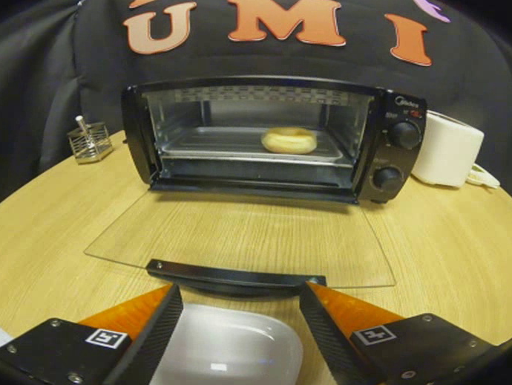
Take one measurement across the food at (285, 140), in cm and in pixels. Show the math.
Physical size ≈ 8.3 cm
Edges: (261, 140), (317, 140)
Size in the image = 317 - 261 = 56 px
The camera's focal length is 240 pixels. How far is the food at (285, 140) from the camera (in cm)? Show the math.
Depth = focal length * physical size / size in the image = 240 * 8.3 / 56 = 35.6 cm
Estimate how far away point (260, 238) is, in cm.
30.8
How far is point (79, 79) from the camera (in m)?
0.799
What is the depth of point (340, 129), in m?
0.379
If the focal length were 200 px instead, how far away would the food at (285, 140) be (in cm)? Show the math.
Depth = focal length * physical size / size in the image = 200 * 8.3 / 56 = 29.6 cm
